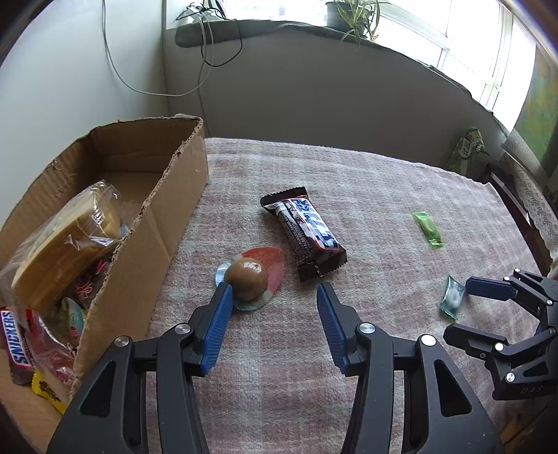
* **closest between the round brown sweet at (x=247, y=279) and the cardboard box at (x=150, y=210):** cardboard box
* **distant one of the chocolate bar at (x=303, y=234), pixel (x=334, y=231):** pixel (x=334, y=231)
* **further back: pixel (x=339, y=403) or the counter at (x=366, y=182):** counter at (x=366, y=182)
